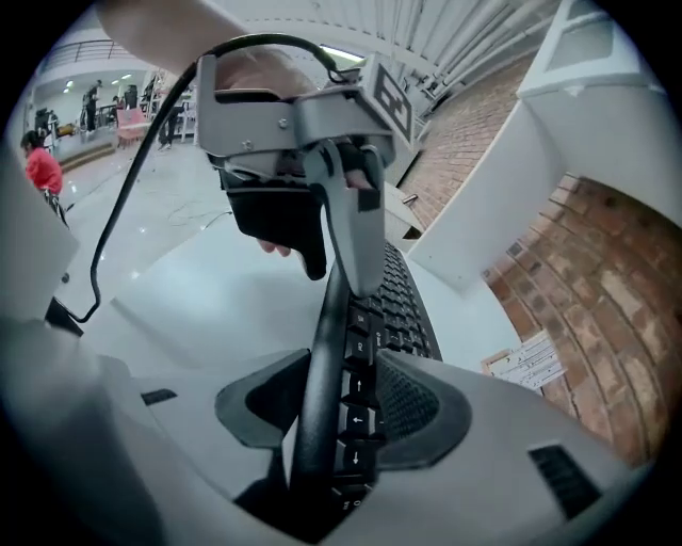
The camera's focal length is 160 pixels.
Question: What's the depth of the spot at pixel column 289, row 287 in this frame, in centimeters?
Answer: 18.8cm.

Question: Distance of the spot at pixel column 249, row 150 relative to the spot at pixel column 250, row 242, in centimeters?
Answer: 16.4cm

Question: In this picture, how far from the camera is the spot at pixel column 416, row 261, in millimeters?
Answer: 429mm, roughly.

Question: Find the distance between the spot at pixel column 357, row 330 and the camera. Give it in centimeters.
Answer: It's roughly 11.6cm from the lens.

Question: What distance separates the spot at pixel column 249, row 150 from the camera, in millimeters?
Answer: It's about 66mm away.

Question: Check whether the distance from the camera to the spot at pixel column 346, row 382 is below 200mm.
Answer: Yep

